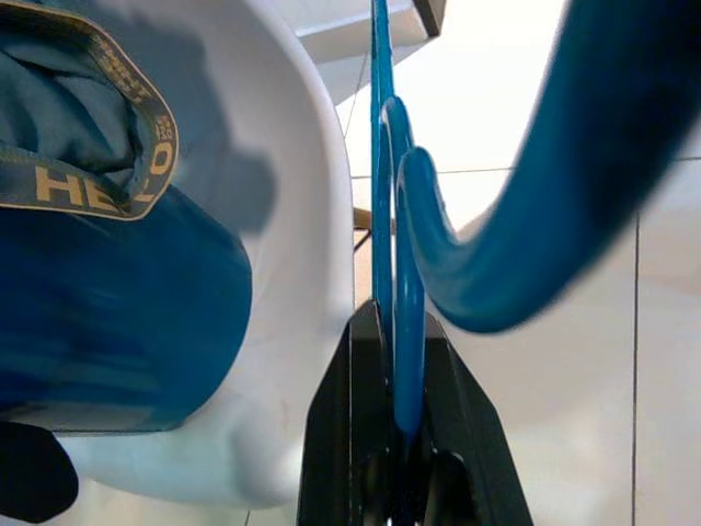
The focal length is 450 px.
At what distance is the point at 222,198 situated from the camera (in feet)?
1.556

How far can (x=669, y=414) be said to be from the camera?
0.566 meters

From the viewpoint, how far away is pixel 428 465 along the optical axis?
2.53 inches

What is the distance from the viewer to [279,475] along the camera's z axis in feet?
1.120

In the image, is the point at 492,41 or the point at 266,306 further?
the point at 492,41

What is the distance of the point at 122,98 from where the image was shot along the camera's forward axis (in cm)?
23.9

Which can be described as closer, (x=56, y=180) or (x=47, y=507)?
(x=56, y=180)

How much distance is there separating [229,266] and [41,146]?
0.704 ft

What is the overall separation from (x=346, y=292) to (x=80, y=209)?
0.184 metres

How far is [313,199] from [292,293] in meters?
0.080

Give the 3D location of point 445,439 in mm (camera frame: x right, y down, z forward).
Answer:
(13, 27, 64)

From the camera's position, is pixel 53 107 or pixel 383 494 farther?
pixel 53 107

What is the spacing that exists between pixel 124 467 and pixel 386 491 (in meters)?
0.477

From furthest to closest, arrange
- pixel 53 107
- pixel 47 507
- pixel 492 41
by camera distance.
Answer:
pixel 492 41 → pixel 47 507 → pixel 53 107

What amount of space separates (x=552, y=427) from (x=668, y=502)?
14.1 centimetres

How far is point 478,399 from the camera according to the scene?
0.235 feet

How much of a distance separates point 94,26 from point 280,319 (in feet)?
0.798

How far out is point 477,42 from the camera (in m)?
0.893

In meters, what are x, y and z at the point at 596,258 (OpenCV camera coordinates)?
(0.027, 0.001, 0.050)

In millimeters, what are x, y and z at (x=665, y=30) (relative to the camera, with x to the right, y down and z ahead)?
(50, -35, 73)

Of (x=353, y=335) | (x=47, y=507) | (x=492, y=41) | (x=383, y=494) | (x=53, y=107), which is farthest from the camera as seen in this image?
(x=492, y=41)

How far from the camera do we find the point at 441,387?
0.072 m

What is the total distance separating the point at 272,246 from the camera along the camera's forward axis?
1.426ft
